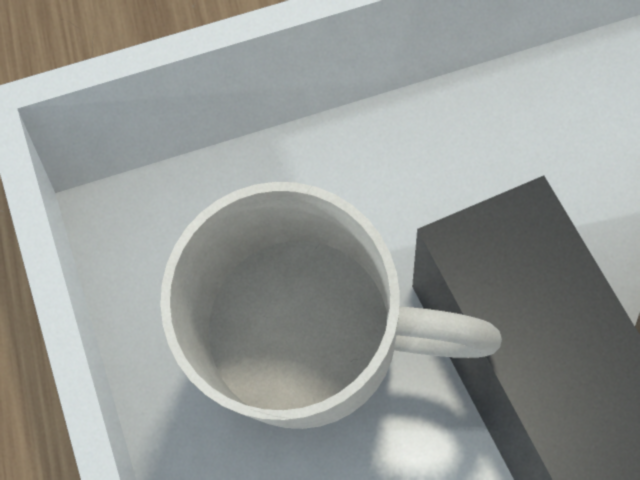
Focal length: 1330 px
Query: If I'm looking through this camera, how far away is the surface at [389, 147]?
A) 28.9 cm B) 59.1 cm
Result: B
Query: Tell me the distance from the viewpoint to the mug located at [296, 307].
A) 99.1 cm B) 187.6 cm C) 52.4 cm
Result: C
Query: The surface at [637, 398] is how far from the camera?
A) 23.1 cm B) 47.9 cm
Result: B
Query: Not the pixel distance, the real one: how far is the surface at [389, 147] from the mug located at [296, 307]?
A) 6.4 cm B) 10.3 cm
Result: B
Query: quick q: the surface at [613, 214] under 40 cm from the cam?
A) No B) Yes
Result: A
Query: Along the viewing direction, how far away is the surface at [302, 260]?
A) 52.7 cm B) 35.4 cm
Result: A
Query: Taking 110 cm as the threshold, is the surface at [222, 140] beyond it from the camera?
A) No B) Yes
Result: A
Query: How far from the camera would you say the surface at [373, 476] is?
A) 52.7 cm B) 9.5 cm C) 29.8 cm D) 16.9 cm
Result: A
